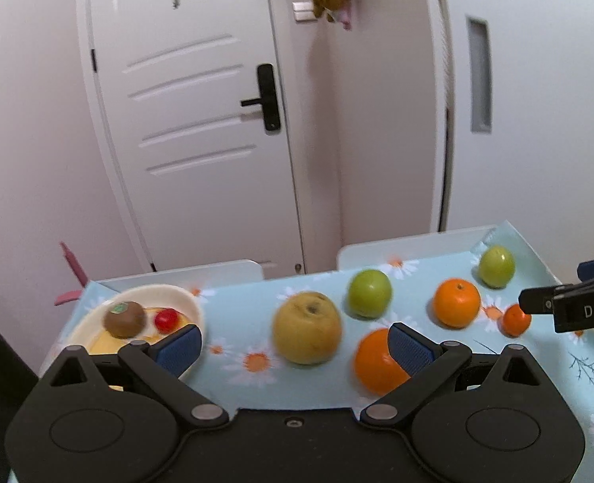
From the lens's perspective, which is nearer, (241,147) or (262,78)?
(262,78)

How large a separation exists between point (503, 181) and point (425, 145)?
17.3 cm

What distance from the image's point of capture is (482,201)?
1.488 feet

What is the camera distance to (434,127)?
39.2 cm

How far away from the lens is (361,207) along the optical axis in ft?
3.14

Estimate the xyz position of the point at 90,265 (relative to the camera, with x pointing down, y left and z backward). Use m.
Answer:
(0.081, 0.800, -0.939)

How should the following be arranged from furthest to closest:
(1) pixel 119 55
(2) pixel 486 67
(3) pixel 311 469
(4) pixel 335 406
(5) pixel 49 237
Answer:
(1) pixel 119 55 → (5) pixel 49 237 → (2) pixel 486 67 → (4) pixel 335 406 → (3) pixel 311 469

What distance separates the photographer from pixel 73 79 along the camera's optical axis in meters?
0.80

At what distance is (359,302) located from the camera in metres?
0.31

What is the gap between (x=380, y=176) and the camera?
0.70m

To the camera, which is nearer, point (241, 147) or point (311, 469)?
point (311, 469)

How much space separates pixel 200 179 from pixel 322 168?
1.695 feet

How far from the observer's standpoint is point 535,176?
0.43 meters

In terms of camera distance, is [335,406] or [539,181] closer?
[335,406]

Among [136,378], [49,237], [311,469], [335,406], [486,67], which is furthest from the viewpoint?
[49,237]

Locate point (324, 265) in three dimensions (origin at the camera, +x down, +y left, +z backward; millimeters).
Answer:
(120, -139, -1470)

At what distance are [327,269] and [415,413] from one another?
143.3cm

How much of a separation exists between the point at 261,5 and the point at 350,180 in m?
0.78

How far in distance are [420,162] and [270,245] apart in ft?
3.23

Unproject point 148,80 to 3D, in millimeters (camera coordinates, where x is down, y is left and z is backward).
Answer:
(-659, 594, -958)

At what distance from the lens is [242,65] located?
0.98 m

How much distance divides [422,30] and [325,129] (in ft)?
2.68

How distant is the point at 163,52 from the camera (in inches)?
35.76
